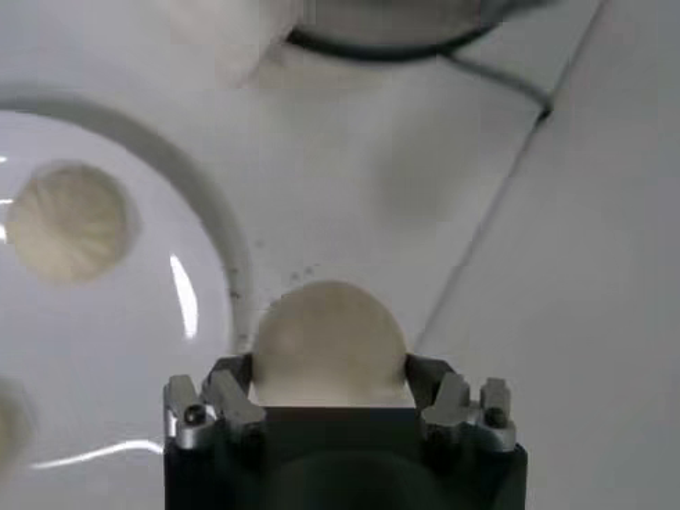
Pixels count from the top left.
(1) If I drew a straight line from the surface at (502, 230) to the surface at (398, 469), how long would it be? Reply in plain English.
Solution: Estimated: 0.431 m.
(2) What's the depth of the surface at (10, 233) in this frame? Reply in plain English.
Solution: Estimated at 0.341 m.
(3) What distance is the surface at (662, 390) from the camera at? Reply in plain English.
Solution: 0.677 m or so.
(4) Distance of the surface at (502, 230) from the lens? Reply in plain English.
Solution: It's about 0.523 m away.
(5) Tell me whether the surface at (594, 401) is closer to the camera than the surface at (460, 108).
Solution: no
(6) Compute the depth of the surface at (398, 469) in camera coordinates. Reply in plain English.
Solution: Somewhere near 0.135 m.
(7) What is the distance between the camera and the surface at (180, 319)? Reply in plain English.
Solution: That's 0.396 m.
